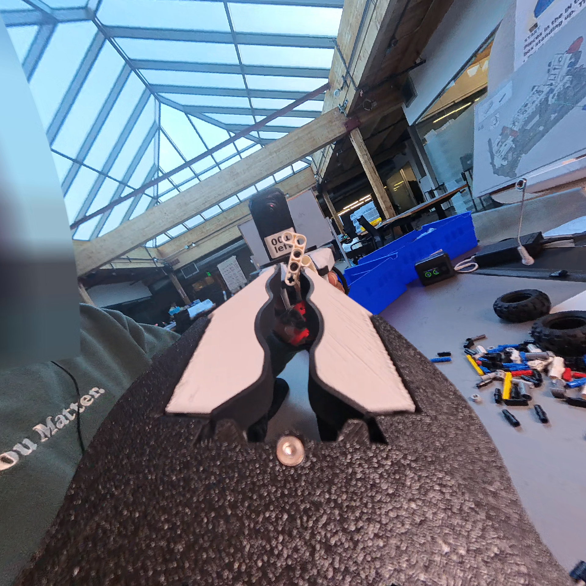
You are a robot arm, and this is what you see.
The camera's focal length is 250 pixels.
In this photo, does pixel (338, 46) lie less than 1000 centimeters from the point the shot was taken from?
Yes
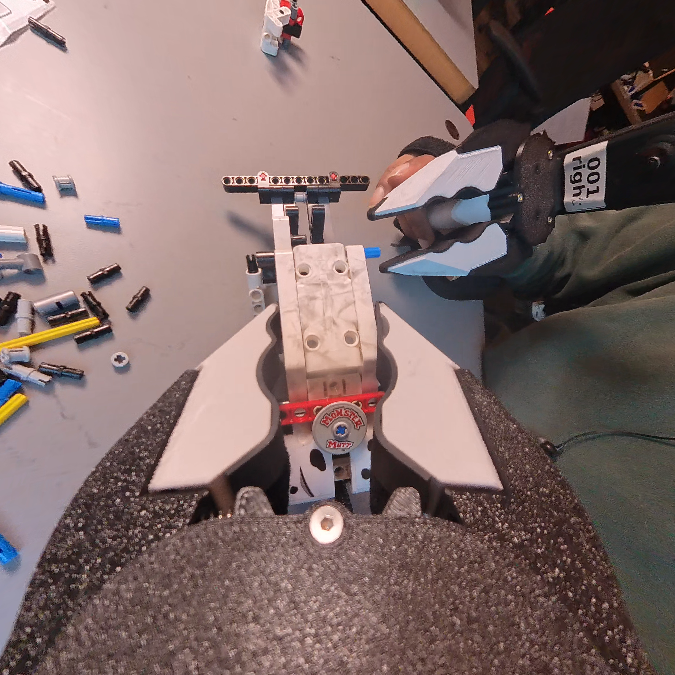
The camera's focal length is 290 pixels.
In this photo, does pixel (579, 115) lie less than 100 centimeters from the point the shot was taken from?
No
